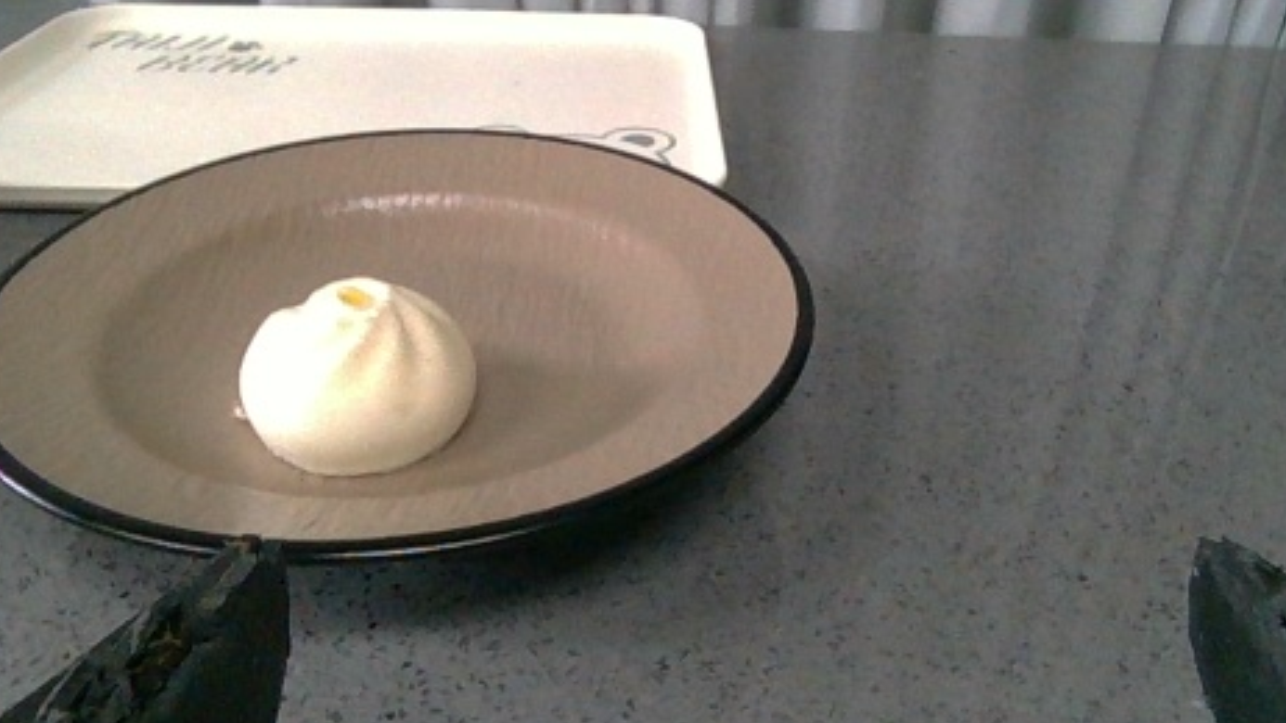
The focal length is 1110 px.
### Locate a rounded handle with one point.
not visible

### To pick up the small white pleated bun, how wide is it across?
5.6cm

